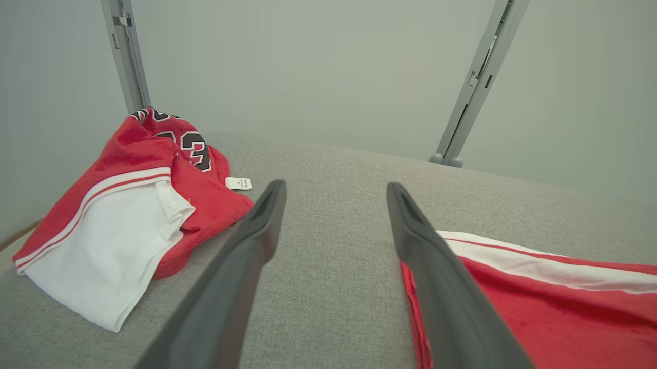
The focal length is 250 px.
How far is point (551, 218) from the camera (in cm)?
35.3
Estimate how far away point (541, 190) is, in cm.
44.1
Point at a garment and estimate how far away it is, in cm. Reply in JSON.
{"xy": [149, 203], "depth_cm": 23.5}
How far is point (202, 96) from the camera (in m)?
0.79
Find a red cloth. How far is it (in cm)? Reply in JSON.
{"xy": [156, 142], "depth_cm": 26.2}
